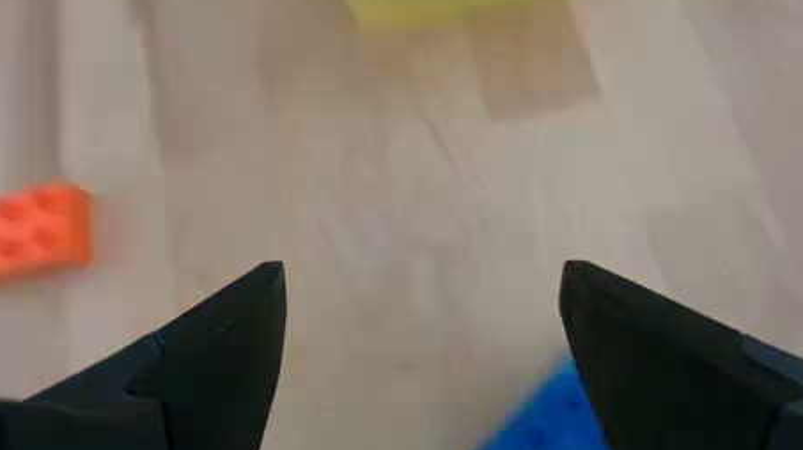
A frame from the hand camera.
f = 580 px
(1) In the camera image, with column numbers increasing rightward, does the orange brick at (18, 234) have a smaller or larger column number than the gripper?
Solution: smaller
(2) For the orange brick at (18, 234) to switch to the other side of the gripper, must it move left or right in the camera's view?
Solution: right
